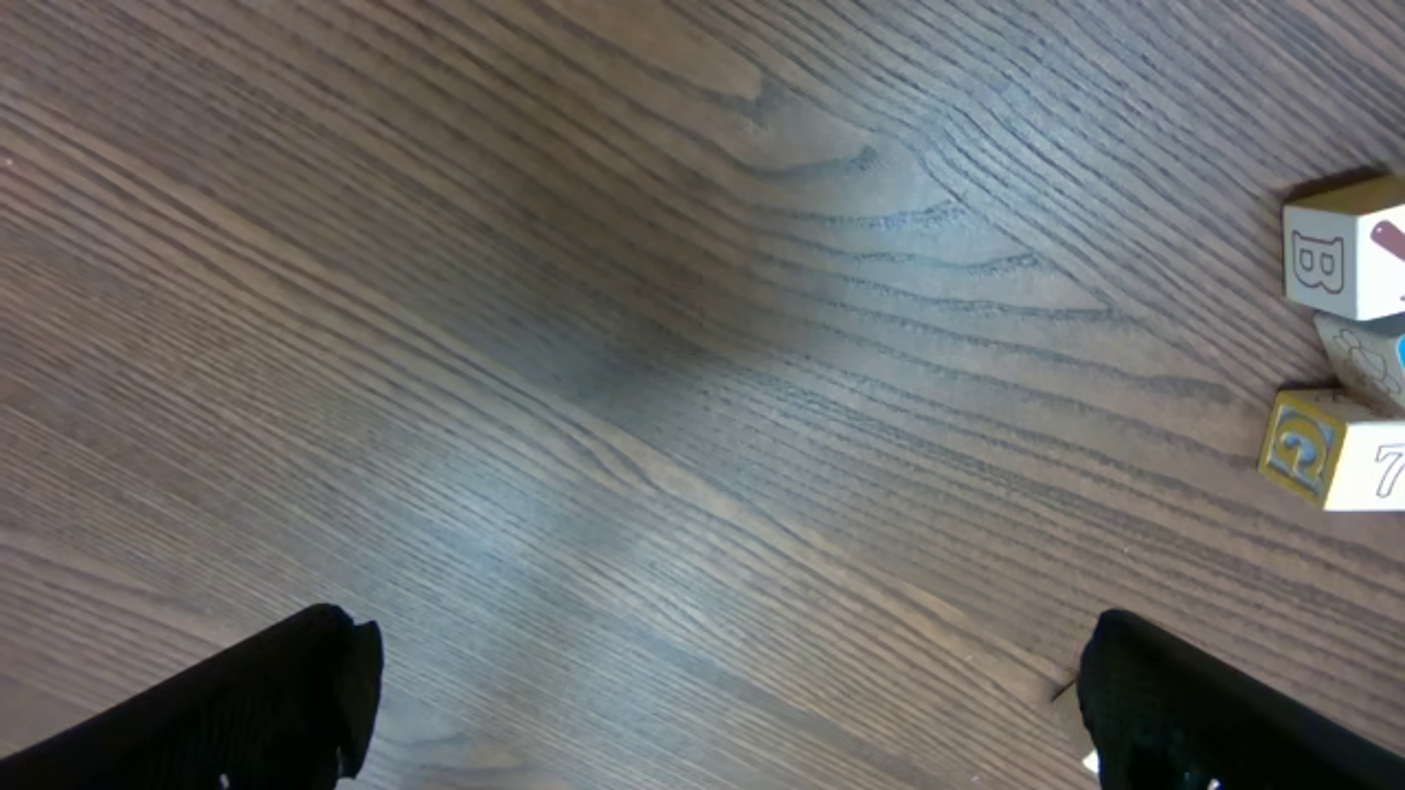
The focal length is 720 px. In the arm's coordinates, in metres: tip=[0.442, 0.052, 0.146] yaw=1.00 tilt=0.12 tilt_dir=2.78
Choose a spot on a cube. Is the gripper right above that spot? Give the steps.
Cube: at (1344, 227)
Spot straight below the gripper: (714, 344)
Error right in the picture ≈ 0.172 m
Error up in the picture ≈ 0.045 m
Picture right, in the arm's axes = (cos(yaw), sin(yaw)) = (cos(1.00), sin(1.00)) = (0.540, 0.841)
Picture up, in the arm's axes = (-sin(yaw), cos(yaw)) = (-0.841, 0.540)
Move = error right · picture right + error up · picture up = 0.172 · (0.540, 0.841) + 0.045 · (-0.841, 0.540) = (0.055, 0.169) m
New position = tip + move = (0.442, 0.052) + (0.055, 0.169) = (0.497, 0.221) m
Length of the move = √(0.055² + 0.169²) = 0.178 m
Lined up (within 0.02 m)? 0.178 ≥ 0.02, so no
